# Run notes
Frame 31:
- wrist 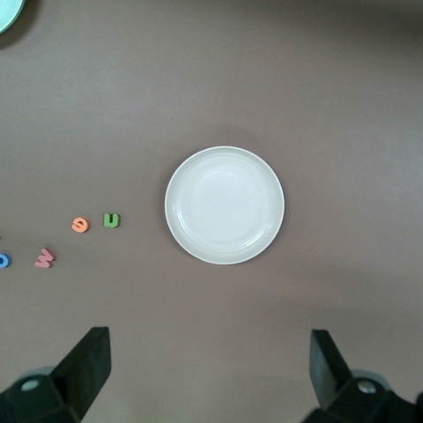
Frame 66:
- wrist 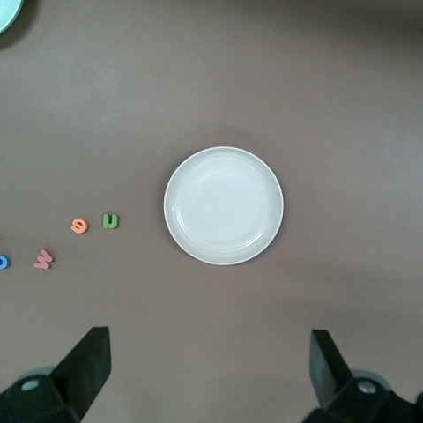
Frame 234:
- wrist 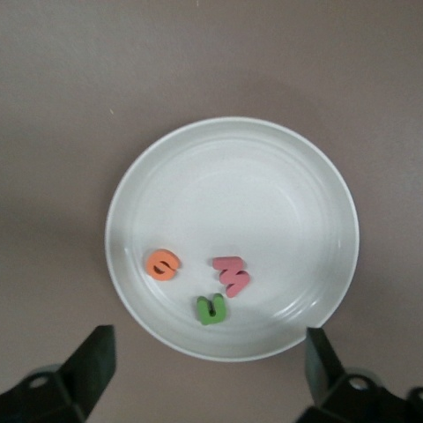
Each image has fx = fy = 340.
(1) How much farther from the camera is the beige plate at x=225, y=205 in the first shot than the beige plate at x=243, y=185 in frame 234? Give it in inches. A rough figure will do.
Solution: 12 inches.
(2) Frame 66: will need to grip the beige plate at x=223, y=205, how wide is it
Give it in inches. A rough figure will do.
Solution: 8 inches.
